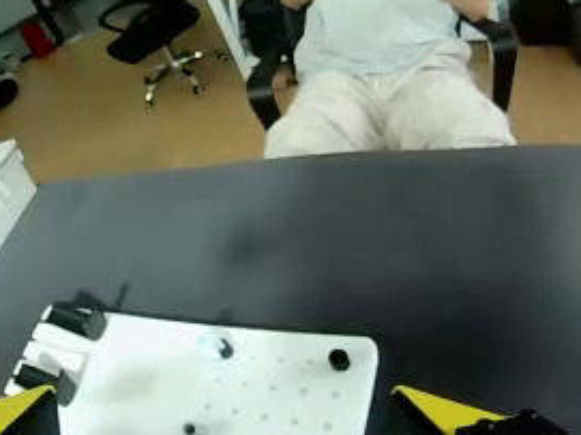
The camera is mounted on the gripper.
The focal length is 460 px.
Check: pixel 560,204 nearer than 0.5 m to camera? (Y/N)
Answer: Y.
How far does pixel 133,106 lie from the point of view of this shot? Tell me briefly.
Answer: The camera sees pixel 133,106 at a depth of 2.43 m.
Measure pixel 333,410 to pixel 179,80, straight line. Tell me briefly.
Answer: The actual distance between pixel 333,410 and pixel 179,80 is close to 2.49 m.
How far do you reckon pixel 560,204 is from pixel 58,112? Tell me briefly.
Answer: The actual distance between pixel 560,204 and pixel 58,112 is close to 3.18 m.
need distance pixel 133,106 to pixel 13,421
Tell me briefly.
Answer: Between pixel 133,106 and pixel 13,421, the distance is 2.59 m.
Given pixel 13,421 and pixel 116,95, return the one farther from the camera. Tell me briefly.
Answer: For pixel 13,421 versus pixel 116,95, the deeper object is pixel 116,95.
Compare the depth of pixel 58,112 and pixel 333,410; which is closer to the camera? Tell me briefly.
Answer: The nearer to the camera, of pixel 58,112 and pixel 333,410, is pixel 333,410.
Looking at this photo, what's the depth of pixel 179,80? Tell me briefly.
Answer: From where the picture was taken, pixel 179,80 is about 2.47 m away.
